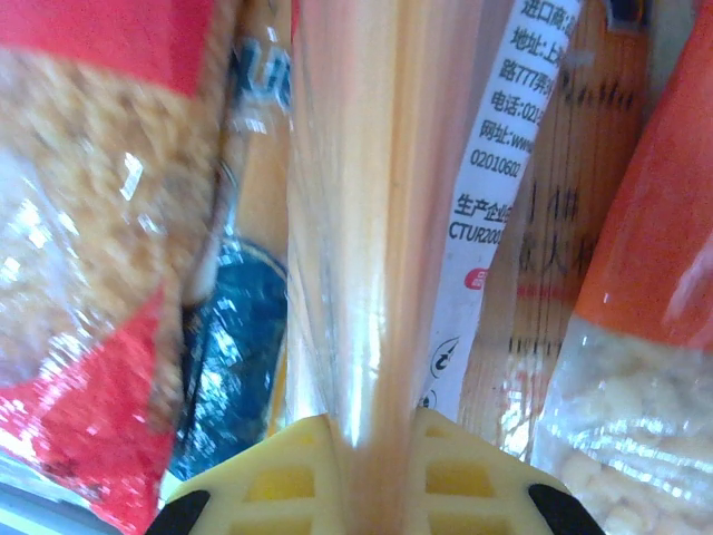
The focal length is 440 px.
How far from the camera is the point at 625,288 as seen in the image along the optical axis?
0.411ft

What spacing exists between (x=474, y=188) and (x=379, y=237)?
0.031 metres

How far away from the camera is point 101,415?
0.132 meters

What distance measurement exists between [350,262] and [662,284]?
98mm

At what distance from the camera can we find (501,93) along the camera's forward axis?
0.277ft

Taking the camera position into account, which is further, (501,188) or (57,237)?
(57,237)

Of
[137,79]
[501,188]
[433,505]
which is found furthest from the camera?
[137,79]

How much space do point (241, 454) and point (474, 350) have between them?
106 millimetres

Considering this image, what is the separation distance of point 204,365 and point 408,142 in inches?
4.72

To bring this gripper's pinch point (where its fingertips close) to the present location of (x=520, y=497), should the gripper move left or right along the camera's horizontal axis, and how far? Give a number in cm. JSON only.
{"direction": "right", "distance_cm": 2.0}

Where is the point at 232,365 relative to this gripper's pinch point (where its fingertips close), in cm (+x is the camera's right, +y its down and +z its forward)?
(-4.8, -0.1, 6.4)

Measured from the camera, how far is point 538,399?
15.4 cm

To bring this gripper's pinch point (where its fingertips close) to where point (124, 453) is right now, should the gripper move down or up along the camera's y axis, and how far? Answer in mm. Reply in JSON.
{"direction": "down", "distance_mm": 22}

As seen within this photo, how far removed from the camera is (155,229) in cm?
13.1

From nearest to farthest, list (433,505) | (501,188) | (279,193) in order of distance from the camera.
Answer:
1. (433,505)
2. (501,188)
3. (279,193)

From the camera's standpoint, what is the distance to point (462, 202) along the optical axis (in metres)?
0.088

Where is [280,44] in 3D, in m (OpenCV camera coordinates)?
(-0.026, -0.074, 0.142)

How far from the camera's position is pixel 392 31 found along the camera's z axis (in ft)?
0.216

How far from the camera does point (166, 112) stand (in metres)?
0.121

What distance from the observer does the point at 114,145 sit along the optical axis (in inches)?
4.71

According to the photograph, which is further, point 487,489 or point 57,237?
point 57,237

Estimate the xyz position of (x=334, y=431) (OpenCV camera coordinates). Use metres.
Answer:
(-0.004, 0.028, 0.073)

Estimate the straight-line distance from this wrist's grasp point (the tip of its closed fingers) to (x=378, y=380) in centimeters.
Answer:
3.1

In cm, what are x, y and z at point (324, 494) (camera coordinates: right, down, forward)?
(-0.5, 3.3, 6.2)

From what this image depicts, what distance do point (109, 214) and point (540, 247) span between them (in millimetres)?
137

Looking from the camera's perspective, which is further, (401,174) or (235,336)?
(235,336)

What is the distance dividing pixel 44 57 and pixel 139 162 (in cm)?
3.4
